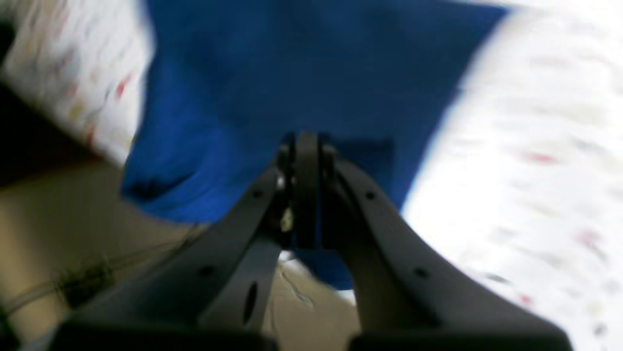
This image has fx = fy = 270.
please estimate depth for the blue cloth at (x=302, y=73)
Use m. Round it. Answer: 0.19 meters.
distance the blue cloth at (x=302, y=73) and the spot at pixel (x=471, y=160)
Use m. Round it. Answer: 0.13 meters.
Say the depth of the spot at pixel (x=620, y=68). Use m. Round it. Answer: 0.14 meters.
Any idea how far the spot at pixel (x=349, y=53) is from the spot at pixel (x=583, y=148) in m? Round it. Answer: 0.15 meters.
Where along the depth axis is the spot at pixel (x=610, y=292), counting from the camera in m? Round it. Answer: 0.17 meters.
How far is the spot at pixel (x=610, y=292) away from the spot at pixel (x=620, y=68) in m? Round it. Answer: 0.14 meters.
